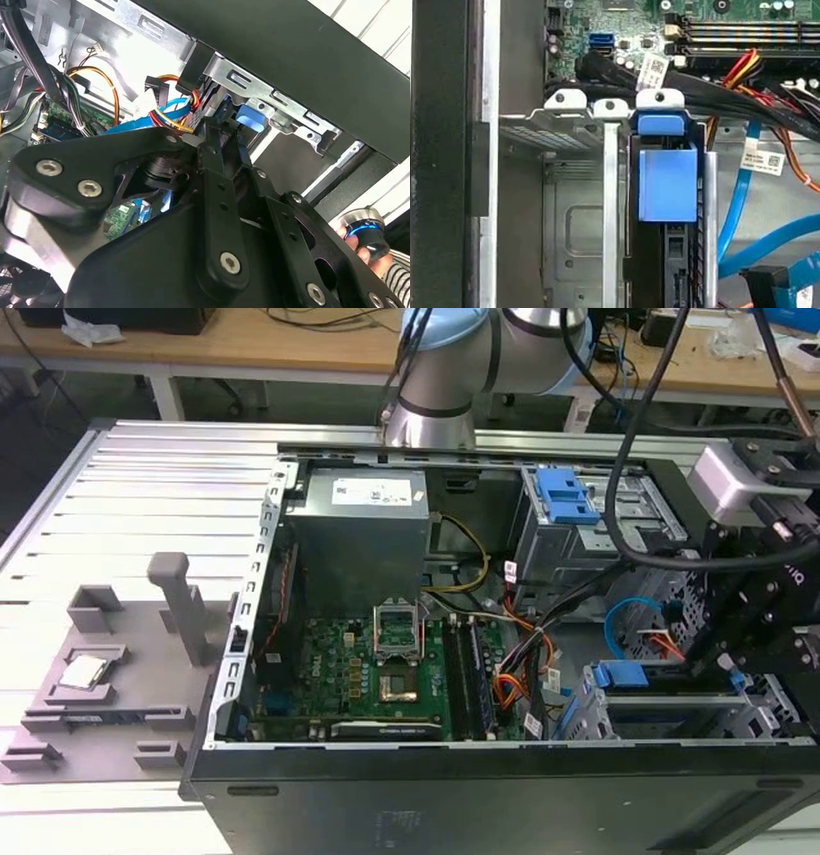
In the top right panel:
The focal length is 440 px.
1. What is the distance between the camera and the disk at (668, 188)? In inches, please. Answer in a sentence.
The range from the camera to the disk at (668, 188) is 6.3 in.
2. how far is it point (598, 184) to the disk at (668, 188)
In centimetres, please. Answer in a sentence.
As the crow flies, point (598, 184) to the disk at (668, 188) is 16.1 cm.
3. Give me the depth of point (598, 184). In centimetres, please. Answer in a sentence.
In camera coordinates, point (598, 184) has a depth of 31.7 cm.
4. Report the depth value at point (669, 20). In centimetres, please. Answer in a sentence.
Measured from the camera, point (669, 20) is 29.0 cm away.
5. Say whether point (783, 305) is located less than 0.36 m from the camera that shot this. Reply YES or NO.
YES
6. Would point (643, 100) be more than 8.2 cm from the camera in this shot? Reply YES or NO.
YES
